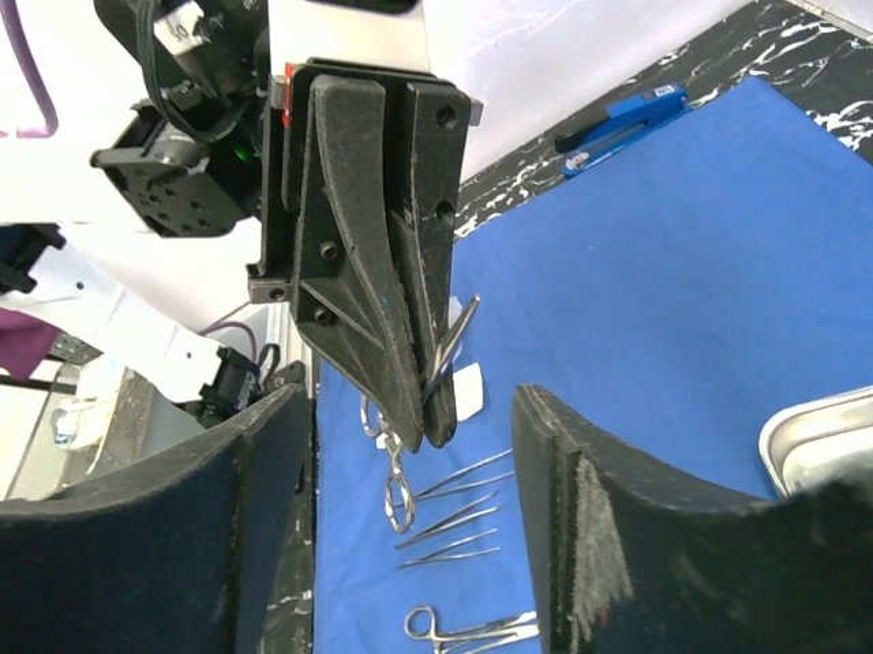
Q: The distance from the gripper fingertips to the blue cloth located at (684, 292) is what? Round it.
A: around 0.40 m
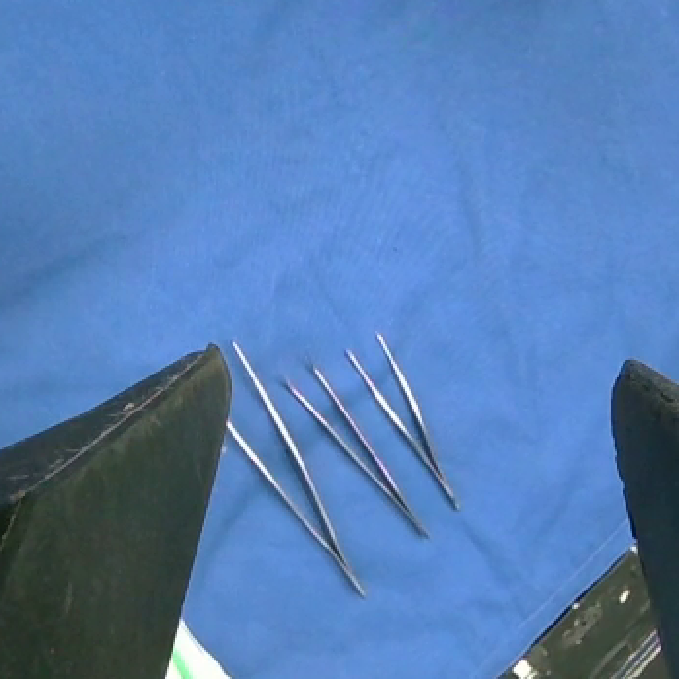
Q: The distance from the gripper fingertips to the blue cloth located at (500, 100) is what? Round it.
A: around 0.24 m
